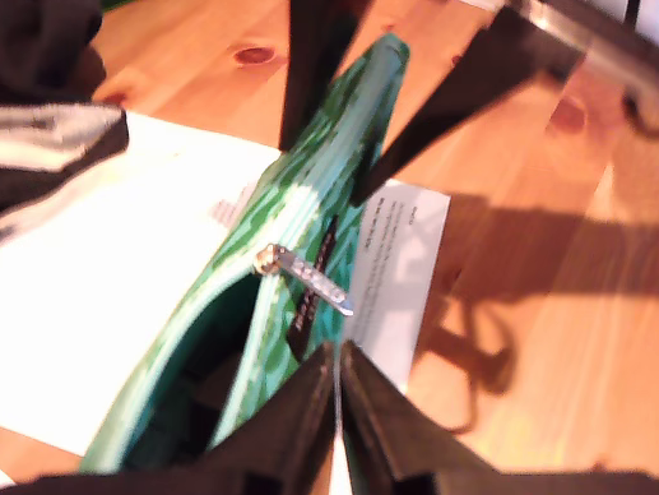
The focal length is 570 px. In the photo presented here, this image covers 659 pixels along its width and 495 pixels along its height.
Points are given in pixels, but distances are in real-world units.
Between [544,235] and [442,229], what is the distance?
0.06 m

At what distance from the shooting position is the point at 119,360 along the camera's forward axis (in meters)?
0.29

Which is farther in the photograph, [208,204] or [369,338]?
[208,204]

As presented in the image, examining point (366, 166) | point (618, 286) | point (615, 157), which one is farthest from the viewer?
point (615, 157)

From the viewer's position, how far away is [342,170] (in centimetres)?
19.9

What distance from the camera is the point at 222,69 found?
42.3 centimetres

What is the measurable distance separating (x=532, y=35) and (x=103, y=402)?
0.24 m

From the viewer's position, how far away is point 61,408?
0.914ft

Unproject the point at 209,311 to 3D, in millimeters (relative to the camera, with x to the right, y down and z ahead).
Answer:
(-35, 19, 170)

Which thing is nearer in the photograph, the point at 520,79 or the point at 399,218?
the point at 520,79

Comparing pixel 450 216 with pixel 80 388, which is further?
pixel 450 216

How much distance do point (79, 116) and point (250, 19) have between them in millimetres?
169

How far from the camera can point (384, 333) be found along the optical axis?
0.31 metres

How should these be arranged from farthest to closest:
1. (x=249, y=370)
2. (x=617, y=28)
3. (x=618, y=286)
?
(x=618, y=286), (x=617, y=28), (x=249, y=370)

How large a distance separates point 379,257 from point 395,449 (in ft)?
0.84

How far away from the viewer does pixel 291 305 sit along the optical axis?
179 mm

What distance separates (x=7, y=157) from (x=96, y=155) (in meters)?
0.05

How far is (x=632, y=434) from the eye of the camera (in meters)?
0.29

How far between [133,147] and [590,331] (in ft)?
0.98

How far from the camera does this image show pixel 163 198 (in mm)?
354

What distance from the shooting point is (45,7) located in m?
0.35

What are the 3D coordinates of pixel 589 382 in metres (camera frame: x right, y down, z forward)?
(0.133, 0.069, 0.302)

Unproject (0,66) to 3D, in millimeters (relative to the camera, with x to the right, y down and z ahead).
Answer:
(-197, -108, 340)
